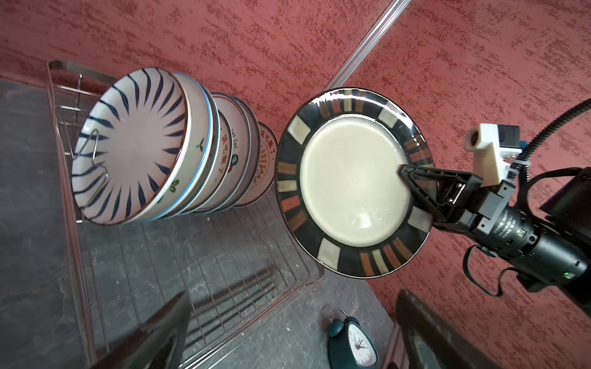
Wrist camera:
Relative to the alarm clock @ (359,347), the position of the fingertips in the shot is higher.
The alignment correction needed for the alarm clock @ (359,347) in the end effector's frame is 13.1 cm right and 35.3 cm down.
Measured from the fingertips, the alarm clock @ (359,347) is 40.9 cm away.
